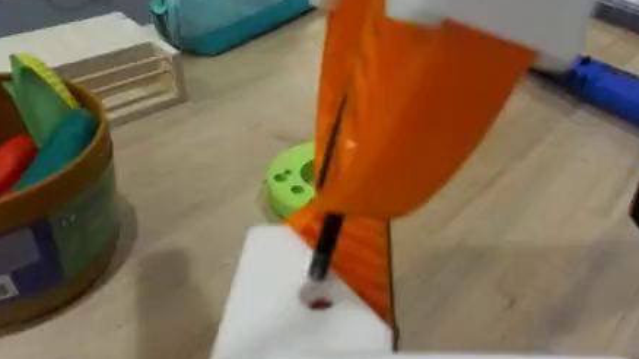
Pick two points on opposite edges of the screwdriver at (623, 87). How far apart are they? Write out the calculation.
Real size ~ 4.5 cm
Opposite edges: (612, 112), (630, 73)
Size in the image = sqrt((630 - 612)**2 + (112 - 73)**2) = 43 px
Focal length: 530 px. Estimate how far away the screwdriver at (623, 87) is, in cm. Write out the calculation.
Distance from the camera = focal length * real size / size in the image = 530 * 4.5 / 43 = 55.5 cm
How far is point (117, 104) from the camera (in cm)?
47.1
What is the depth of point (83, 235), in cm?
30.2
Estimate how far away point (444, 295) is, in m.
0.358
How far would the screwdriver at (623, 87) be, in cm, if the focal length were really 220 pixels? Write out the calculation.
Distance from the camera = focal length * real size / size in the image = 220 * 4.5 / 43 = 23.0 cm
